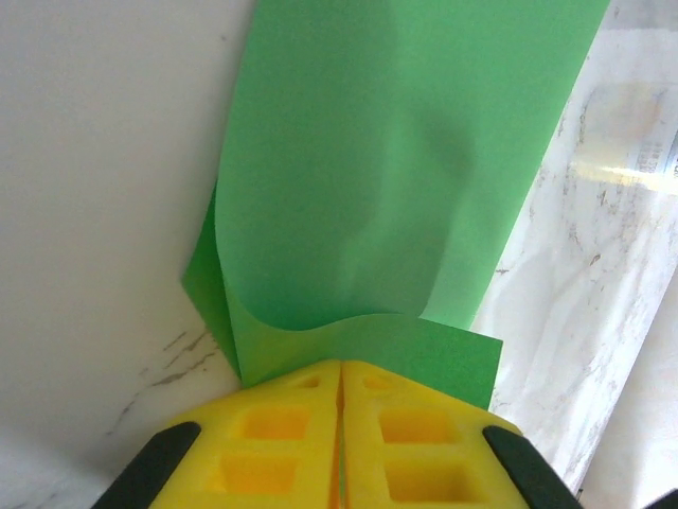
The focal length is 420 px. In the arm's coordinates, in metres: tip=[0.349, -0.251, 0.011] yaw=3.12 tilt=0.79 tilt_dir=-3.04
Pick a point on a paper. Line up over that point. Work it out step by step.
Paper: pixel (392, 122)
Going straight down, the gripper lands at: (340, 381)
Error right in the image ≈ 0.012 m
Error up in the image ≈ 0.056 m
Image right, in the arm's axes = (cos(yaw), sin(yaw)) = (cos(3.12), sin(3.12)) = (-1.000, 0.022)
Image up, in the arm's axes = (-sin(yaw), cos(yaw)) = (-0.022, -1.000)
Move = error right · image right + error up · image up = 0.012 · (-1.000, 0.022) + 0.056 · (-0.022, -1.000) = (-0.013, -0.056) m
New position = tip + move = (0.349, -0.251) + (-0.013, -0.056) = (0.336, -0.307) m
Length of the move = √((-0.013)² + (-0.056)²) = 0.057 m
Lined up to begin with (within 0.02 m)? 0.057 ≥ 0.02, so no
